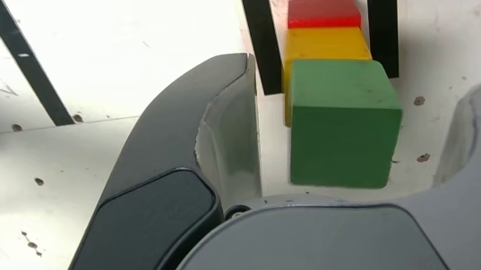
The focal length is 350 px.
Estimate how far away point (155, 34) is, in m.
0.251
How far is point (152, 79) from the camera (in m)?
0.271
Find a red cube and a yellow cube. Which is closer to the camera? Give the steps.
Red cube: pixel (323, 11), depth ≈ 20.2 cm
Yellow cube: pixel (326, 43), depth ≈ 17.3 cm
Comparison: 17.3 < 20.2
Closer to the camera: yellow cube
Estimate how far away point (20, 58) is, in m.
0.274
